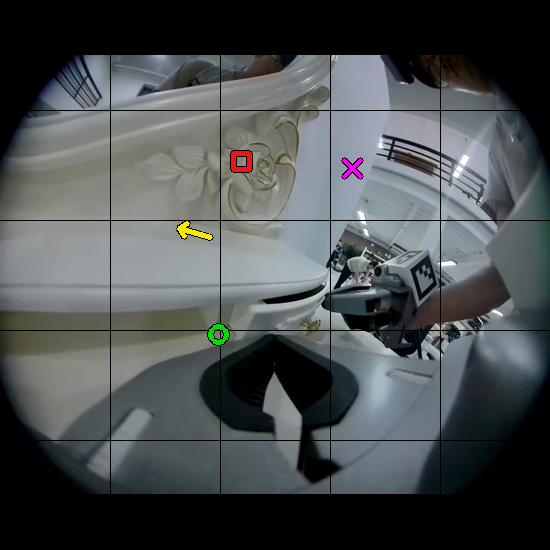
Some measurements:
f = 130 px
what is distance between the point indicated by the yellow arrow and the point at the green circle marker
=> Around 13 cm.
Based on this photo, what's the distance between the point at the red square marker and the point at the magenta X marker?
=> Around 47 cm.
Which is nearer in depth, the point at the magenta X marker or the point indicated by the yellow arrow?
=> The point indicated by the yellow arrow.
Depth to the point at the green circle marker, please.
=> Around 13 cm.
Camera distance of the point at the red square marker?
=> Around 13 cm.
